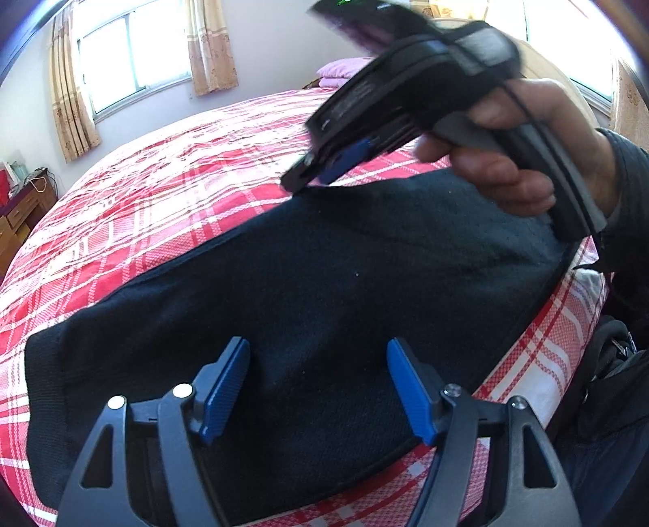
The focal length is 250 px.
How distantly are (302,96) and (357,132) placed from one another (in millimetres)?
1037

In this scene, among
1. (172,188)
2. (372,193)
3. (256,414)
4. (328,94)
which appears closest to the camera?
(256,414)

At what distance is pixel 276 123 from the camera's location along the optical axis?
464mm

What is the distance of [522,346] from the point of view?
4.54 inches

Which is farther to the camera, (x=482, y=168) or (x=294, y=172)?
(x=294, y=172)

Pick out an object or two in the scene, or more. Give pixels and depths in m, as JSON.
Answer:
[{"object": "purple pillow", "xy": [345, 67], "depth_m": 1.050}]

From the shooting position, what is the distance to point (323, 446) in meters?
0.088

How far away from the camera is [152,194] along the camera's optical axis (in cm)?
26.8

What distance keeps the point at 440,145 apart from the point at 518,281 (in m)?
0.111

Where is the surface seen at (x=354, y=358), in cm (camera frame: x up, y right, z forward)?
(-3.8, 1.8, 11.2)

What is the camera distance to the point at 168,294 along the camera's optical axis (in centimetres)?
12.5

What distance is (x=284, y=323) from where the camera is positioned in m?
0.123

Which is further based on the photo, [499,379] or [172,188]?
[172,188]

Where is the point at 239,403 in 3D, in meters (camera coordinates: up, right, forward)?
(-0.057, -0.035, 0.098)

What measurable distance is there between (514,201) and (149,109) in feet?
7.915

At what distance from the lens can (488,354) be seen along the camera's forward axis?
0.363 feet

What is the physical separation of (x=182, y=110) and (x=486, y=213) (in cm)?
231.4

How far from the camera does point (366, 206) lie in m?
0.172
